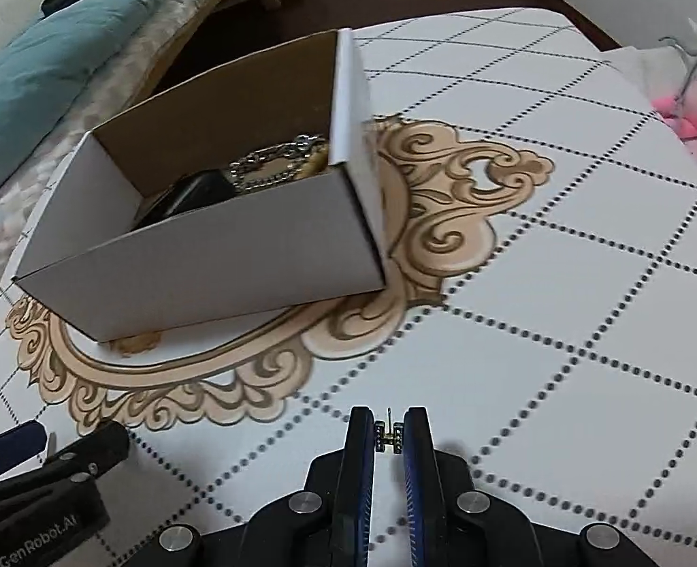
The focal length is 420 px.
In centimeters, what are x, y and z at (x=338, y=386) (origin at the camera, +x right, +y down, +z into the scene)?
(-0.4, 3.9, 15.9)

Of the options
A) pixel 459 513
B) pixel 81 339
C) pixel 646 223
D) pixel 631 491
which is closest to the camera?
pixel 459 513

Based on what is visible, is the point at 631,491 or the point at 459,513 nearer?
the point at 459,513

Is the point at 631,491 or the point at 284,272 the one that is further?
the point at 284,272

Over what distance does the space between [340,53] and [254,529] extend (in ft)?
0.578

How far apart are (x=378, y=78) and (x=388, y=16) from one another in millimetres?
1355

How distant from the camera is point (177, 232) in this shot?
0.140 meters

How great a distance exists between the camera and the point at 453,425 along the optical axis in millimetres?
138

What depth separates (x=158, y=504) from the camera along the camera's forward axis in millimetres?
150

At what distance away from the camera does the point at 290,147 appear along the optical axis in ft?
0.786

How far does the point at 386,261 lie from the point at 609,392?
0.351 feet

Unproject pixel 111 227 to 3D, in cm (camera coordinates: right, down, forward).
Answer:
(-15.1, -3.7, 23.5)

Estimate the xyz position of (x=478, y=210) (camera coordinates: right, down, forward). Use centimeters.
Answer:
(5.9, -3.4, 18.6)

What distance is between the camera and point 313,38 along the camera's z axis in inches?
7.42

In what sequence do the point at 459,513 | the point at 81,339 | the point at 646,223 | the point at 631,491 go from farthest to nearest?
the point at 81,339 → the point at 646,223 → the point at 631,491 → the point at 459,513

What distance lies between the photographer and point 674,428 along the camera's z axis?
110mm

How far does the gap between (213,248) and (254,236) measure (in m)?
0.018

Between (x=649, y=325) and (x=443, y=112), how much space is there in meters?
0.166

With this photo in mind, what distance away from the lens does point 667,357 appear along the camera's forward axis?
0.124 meters

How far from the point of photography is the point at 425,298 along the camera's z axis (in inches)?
6.65

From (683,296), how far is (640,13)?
979 millimetres

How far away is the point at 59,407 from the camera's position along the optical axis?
0.197 metres
